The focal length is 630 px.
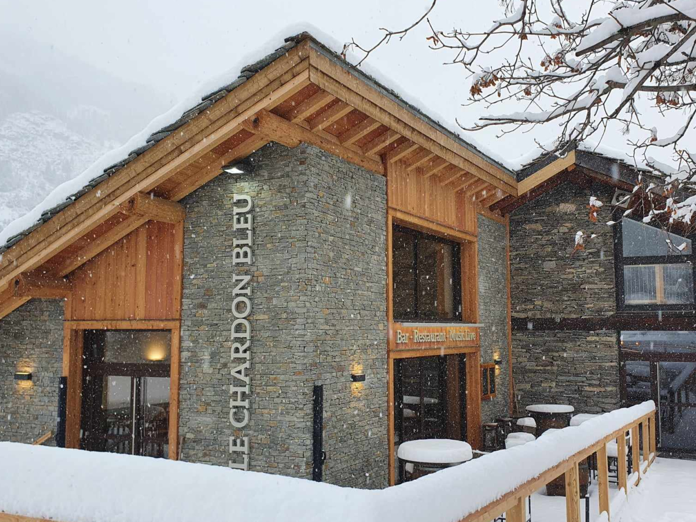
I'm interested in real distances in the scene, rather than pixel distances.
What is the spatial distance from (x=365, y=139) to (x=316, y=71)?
1.89 m

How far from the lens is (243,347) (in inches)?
285

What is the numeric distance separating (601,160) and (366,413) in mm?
6402

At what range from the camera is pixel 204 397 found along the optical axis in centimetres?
758

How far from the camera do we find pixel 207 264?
7771mm

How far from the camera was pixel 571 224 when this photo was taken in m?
11.9

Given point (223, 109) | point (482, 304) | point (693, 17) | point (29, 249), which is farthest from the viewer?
point (482, 304)

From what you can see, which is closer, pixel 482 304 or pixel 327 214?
pixel 327 214

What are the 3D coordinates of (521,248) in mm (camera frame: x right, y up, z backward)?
(3421, 247, -12346)

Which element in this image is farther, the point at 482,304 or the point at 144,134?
the point at 482,304

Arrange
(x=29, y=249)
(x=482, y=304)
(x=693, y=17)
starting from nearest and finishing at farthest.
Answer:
(x=693, y=17), (x=29, y=249), (x=482, y=304)

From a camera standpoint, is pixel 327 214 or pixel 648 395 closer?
pixel 327 214

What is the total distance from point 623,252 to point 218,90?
8.28 meters

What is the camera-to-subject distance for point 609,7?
4.39 m

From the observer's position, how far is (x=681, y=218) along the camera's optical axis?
9065 millimetres

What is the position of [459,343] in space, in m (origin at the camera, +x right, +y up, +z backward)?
(1.80, -1.33, -10.10)

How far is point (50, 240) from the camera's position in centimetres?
779

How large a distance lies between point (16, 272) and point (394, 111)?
514cm

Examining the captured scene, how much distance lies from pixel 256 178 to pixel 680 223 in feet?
25.1

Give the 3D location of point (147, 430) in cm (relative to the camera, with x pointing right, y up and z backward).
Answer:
(-275, -233, -865)

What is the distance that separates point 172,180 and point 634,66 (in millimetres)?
5624

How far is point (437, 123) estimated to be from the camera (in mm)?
8622

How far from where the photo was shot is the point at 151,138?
23.7 feet
